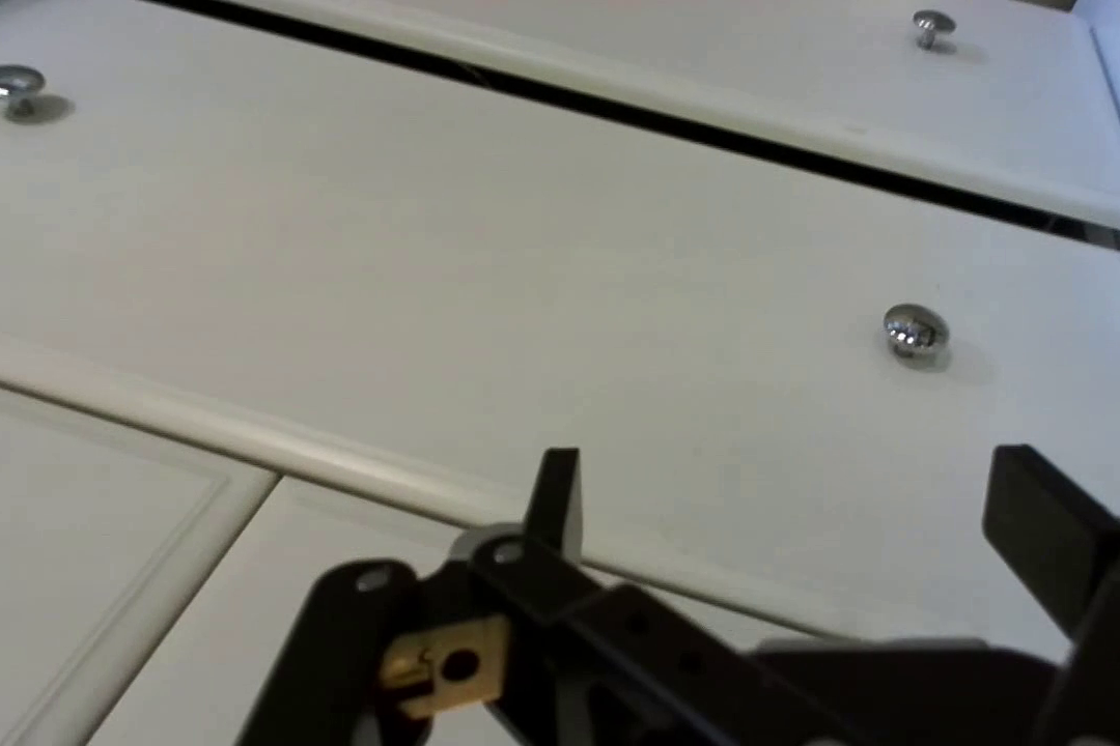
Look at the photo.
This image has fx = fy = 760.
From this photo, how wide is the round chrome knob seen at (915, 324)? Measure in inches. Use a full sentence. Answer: The round chrome knob seen at (915, 324) has a width of 1.2 inches.
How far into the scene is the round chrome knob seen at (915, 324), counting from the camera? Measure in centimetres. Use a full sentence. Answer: The round chrome knob seen at (915, 324) is at a depth of 35.9 centimetres.
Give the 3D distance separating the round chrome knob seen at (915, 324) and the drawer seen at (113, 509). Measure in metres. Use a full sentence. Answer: The distance from the round chrome knob seen at (915, 324) to the drawer seen at (113, 509) is 0.335 metres.
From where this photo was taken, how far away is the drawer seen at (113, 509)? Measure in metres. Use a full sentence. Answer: The camera is separated from the drawer seen at (113, 509) by 0.267 metres.
